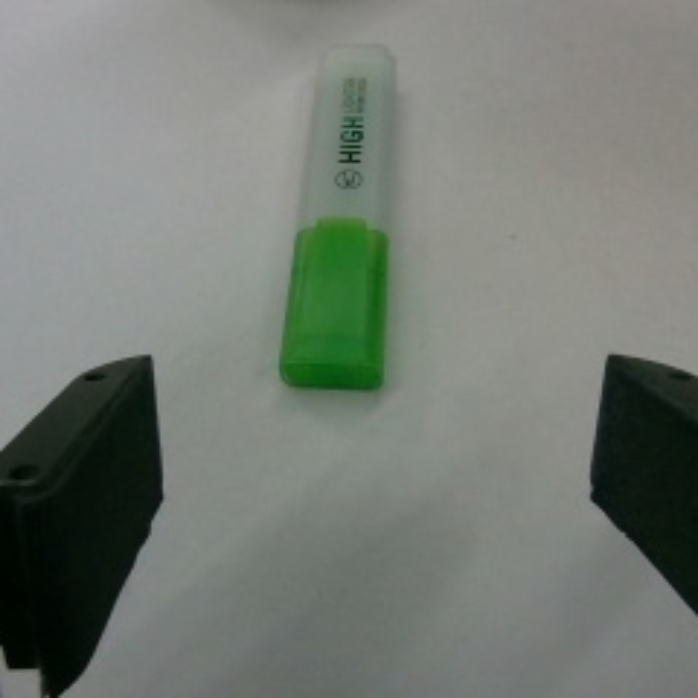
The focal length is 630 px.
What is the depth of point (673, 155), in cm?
19.7
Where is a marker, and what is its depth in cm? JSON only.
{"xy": [341, 219], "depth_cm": 17.0}
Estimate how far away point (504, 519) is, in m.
0.138
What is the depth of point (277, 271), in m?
0.178
